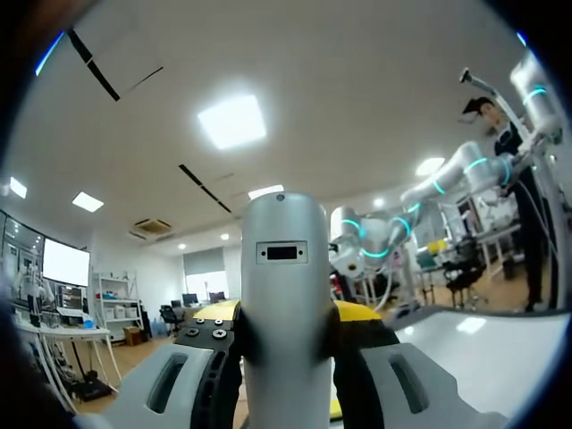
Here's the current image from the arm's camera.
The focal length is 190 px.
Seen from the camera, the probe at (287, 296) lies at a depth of 82 millimeters.
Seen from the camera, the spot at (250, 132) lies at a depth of 1861 millimeters.
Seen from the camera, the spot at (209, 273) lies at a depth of 5079 millimeters.
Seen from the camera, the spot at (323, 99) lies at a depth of 1714 millimeters.
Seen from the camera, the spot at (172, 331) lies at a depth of 3559 millimeters.
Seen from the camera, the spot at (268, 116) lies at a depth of 1821 millimeters.
